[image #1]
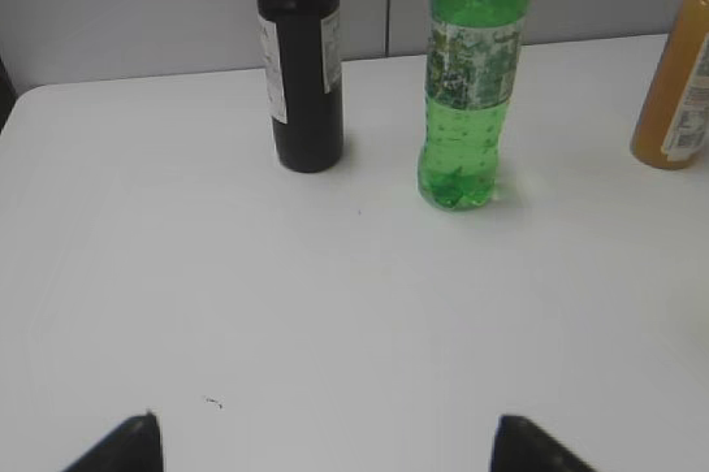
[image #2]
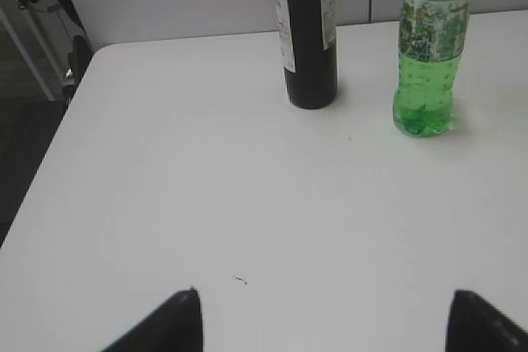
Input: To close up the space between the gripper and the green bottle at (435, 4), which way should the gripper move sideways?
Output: right
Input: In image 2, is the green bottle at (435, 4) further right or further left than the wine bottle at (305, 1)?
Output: right
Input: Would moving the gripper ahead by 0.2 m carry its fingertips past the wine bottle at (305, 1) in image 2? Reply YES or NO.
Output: NO
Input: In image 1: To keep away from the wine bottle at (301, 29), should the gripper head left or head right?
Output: right
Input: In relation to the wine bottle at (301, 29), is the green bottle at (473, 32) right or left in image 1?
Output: right
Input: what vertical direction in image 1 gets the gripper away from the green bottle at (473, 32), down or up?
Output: down
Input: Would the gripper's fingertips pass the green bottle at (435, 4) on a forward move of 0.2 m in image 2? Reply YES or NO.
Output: NO
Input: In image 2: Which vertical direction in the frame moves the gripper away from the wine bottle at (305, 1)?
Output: down
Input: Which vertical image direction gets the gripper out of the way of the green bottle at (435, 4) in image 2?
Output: down
